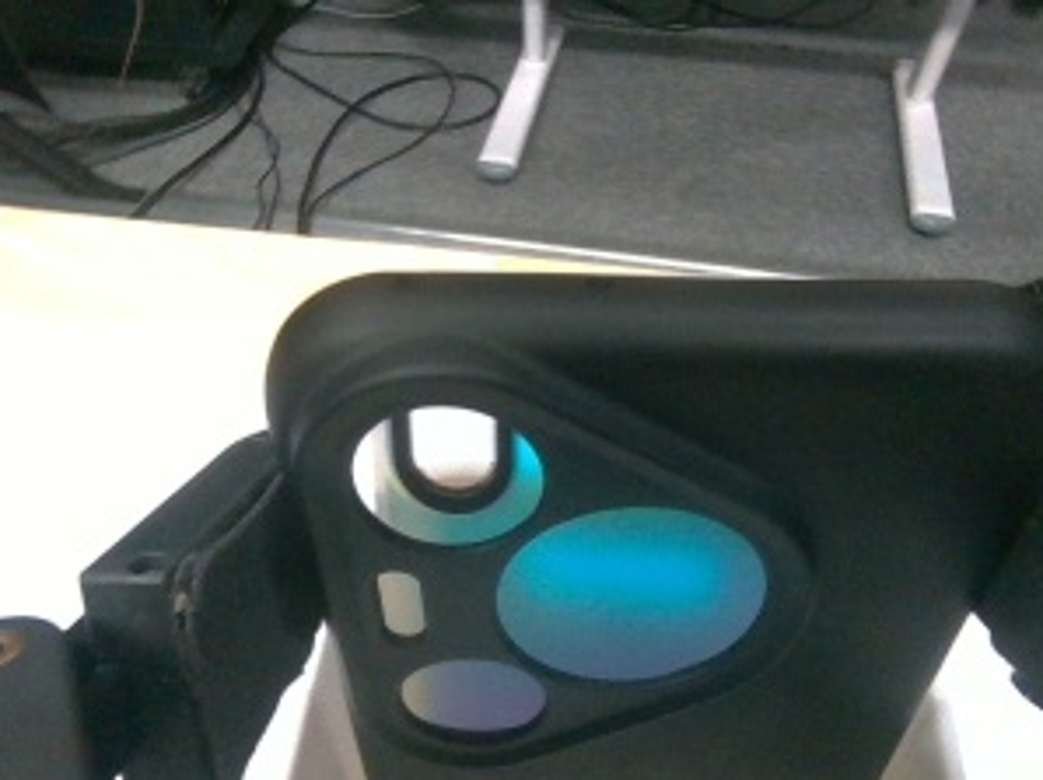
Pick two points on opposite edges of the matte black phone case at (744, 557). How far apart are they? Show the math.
Actual size ≈ 7.3 cm
Opposite edges: (320, 557), (1002, 557)
Size in pixels = 1002 − 320 = 682 px
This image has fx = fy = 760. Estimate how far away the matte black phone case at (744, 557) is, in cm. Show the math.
Depth = focal length × actual size ÷ size in pixels = 760 × 7.3 ÷ 682 = 8.1 cm
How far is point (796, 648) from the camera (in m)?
0.087
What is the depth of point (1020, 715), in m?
0.209
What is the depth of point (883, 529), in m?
0.079
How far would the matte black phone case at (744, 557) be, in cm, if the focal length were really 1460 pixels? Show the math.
Depth = focal length × actual size ÷ size in pixels = 1460 × 7.3 ÷ 682 = 15.6 cm
